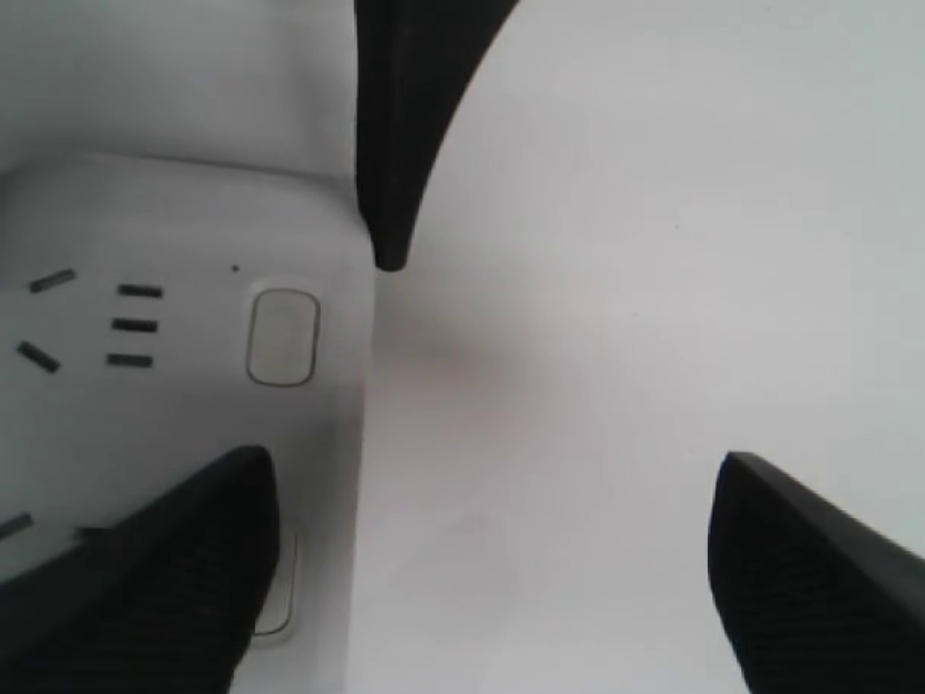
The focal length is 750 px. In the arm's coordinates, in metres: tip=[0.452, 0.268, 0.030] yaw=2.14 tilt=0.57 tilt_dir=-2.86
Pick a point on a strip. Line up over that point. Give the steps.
Strip: pixel (25, 350)
Spot straight below the gripper: (451, 526)
Offset right in the picture ≈ -0.077 m
Offset up in the picture ≈ 0.030 m
Picture right, in the arm's axes = (cos(yaw), sin(yaw)) = (cos(2.14), sin(2.14)) = (-0.539, 0.842)
Picture up, in the arm's axes = (-sin(yaw), cos(yaw)) = (-0.842, -0.539)
Move = offset right · picture right + offset up · picture up = -0.077 · (-0.539, 0.842) + 0.030 · (-0.842, -0.539) = (0.016, -0.081) m
Target = tip + move = (0.452, 0.268) + (0.016, -0.081) = (0.468, 0.187) m
Length of the move = √(0.016² + (-0.081)²) = 0.083 m
Lined up already (within 0.02 m)? 0.083 ≥ 0.02, so no
